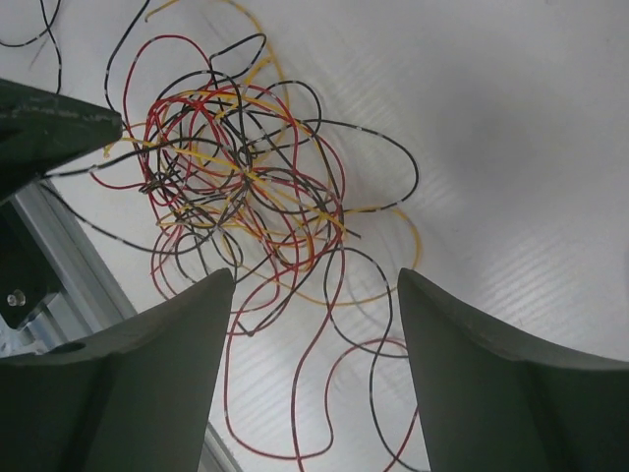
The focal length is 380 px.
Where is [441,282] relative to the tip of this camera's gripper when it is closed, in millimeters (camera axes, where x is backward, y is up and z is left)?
(-50, -5, -66)

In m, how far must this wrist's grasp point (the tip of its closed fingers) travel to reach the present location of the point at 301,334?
0.09

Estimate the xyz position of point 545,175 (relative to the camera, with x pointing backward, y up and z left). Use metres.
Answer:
(-0.176, 0.029, -0.106)

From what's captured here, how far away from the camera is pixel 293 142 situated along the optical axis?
21.5 cm

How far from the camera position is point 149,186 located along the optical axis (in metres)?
0.25

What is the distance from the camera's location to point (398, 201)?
20.0 cm

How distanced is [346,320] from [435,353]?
0.12m

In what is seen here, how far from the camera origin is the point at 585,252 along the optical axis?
6.90 inches

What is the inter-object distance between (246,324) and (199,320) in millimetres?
136

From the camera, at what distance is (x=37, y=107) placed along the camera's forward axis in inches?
3.99

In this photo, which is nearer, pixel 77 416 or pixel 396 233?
pixel 77 416

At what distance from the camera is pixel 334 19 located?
198mm

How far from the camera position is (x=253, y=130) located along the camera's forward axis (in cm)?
22.2

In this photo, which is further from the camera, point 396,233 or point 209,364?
point 396,233

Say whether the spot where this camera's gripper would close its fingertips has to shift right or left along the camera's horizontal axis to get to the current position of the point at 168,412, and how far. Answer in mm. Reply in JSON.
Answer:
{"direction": "left", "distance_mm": 33}

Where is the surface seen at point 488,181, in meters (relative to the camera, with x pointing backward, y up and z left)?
(-0.185, 0.028, -0.083)

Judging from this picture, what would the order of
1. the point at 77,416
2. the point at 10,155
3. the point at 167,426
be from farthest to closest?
the point at 10,155 > the point at 167,426 > the point at 77,416

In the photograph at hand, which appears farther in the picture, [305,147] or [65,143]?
[305,147]

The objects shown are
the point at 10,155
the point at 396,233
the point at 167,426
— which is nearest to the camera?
the point at 167,426

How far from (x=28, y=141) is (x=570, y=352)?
0.482ft

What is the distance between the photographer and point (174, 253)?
0.829ft

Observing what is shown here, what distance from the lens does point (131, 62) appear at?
0.797 feet

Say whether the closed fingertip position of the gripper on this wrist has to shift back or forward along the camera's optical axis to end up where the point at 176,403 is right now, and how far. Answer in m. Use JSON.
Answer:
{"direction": "back", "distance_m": 0.056}

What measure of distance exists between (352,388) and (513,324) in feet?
0.32

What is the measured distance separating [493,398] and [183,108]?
0.22 meters

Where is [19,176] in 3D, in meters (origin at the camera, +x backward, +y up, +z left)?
(-0.115, 0.019, 0.091)
